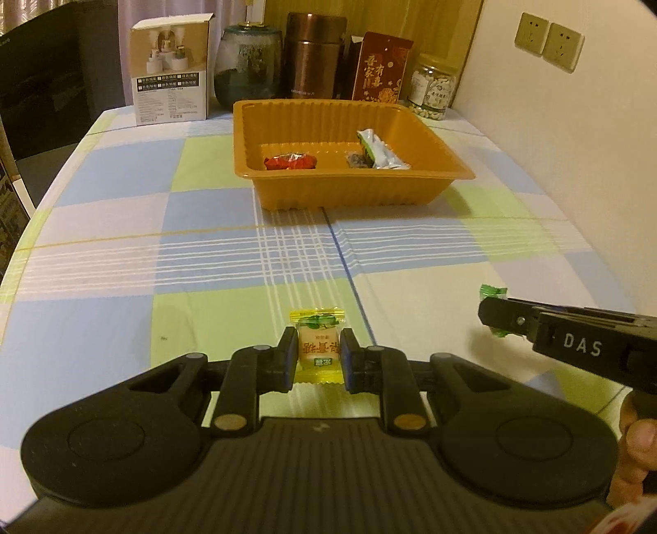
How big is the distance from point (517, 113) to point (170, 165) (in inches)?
26.17

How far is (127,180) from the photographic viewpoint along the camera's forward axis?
33.0cm

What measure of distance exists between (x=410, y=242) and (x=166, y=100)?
441 millimetres

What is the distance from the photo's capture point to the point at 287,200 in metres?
0.313

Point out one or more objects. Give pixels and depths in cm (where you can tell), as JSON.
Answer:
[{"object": "glass jar", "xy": [245, 68]}, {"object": "orange tray", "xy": [452, 164], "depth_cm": 34.5}, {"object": "silver-green packet", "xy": [380, 151], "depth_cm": 35.5}, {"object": "red packet", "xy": [380, 70], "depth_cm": 50.2}, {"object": "green wrapper", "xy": [491, 293], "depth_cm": 18.8}, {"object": "yellow wrapped candy", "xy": [318, 345], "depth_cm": 14.9}]

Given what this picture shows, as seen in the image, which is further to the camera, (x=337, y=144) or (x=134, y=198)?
(x=337, y=144)

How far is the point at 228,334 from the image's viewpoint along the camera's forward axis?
22.2 centimetres

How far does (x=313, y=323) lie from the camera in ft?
0.512

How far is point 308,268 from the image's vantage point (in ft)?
0.918

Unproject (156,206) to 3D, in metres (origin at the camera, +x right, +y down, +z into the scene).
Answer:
(-0.183, -0.059, 0.305)

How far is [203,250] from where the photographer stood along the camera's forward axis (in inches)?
10.81

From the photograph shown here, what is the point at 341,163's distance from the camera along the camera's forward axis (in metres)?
0.410

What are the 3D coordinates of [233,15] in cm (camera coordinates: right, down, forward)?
(-36.9, -102.8, 94.8)

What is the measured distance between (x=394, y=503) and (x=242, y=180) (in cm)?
36.2

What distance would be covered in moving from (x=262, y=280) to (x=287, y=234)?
0.063m

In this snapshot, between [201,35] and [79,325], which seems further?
[201,35]

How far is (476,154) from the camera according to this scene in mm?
515
